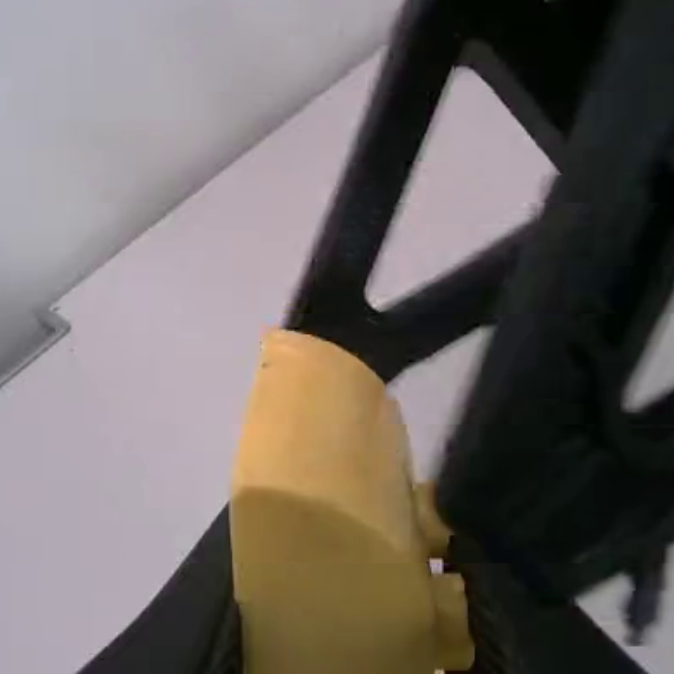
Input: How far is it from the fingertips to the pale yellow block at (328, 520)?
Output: Close to 34 mm.
